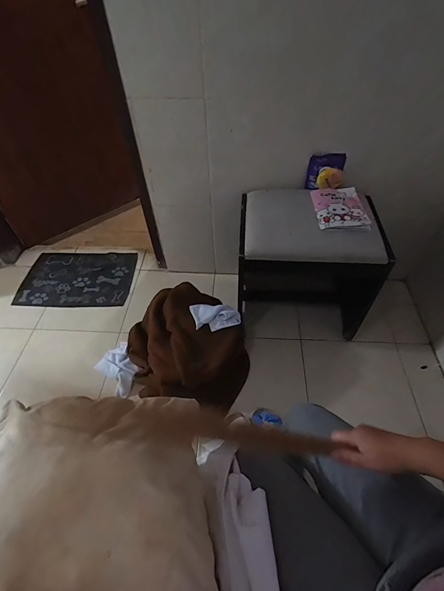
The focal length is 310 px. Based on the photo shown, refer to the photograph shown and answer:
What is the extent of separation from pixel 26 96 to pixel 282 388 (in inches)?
64.79

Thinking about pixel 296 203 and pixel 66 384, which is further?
pixel 66 384

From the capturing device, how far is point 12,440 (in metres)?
0.446

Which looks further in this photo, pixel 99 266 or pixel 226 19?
pixel 99 266

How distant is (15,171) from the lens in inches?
57.80

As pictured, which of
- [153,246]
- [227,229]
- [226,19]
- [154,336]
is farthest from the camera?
[153,246]

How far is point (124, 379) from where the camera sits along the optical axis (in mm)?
1162

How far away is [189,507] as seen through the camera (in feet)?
1.405

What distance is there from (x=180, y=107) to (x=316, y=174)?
0.498m

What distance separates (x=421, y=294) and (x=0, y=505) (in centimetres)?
149.1

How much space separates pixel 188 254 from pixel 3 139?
979mm

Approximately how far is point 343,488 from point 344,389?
2.406 ft

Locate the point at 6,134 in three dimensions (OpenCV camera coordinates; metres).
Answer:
(-0.976, -0.729, 1.383)

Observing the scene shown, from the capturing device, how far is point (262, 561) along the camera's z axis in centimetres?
41.5

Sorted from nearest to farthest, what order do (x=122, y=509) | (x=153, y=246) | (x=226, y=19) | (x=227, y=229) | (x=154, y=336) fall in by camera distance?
(x=122, y=509)
(x=226, y=19)
(x=154, y=336)
(x=227, y=229)
(x=153, y=246)

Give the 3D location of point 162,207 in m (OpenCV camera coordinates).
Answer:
(-0.249, -0.369, 1.274)

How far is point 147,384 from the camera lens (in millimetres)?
1118

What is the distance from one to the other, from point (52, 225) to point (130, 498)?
1.659 metres

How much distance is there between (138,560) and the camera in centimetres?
35.9

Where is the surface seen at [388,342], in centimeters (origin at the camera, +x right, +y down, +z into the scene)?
(67.1, 18.9, 122.6)

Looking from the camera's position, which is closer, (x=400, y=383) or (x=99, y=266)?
(x=400, y=383)

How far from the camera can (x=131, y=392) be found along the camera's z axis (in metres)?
1.144

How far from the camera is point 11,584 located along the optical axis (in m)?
0.327
